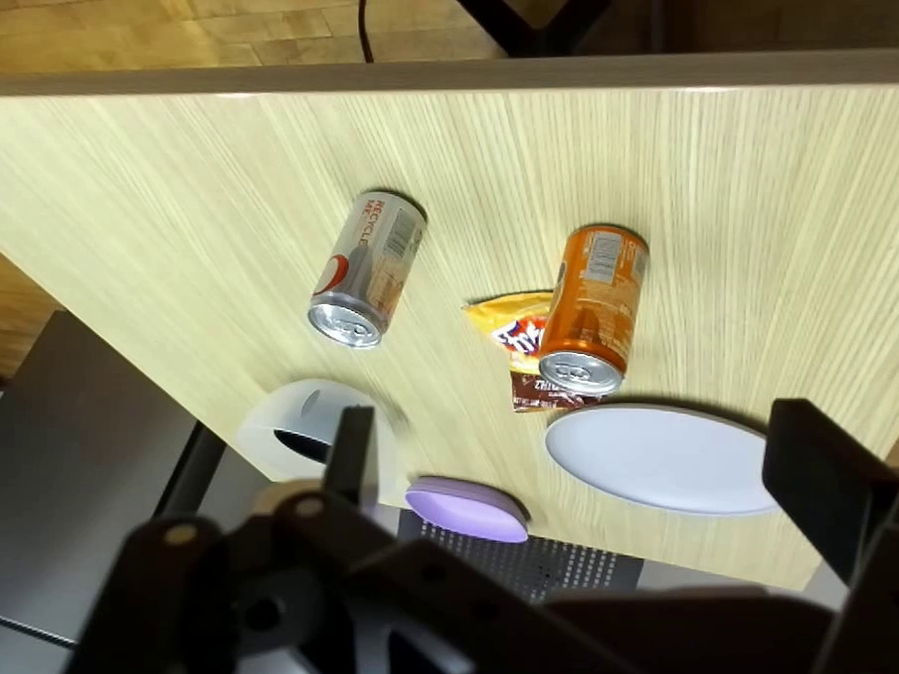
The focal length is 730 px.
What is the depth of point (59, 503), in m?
2.061
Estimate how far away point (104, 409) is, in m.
2.150
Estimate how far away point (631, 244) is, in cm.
46.3
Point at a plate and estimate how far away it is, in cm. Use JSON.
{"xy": [673, 458], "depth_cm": 73.8}
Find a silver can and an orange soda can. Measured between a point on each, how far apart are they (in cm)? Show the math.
Silver can: pixel (377, 245), depth ≈ 47.7 cm
Orange soda can: pixel (585, 346), depth ≈ 43.5 cm
Offset across the image ≈ 14.4 cm
Depth offset = 47.7 - 43.5 = 4.2 cm
Straight-line distance = √(offset across the image² + depth offset²) = √(14.4² + 4.2²) = 15.0 cm
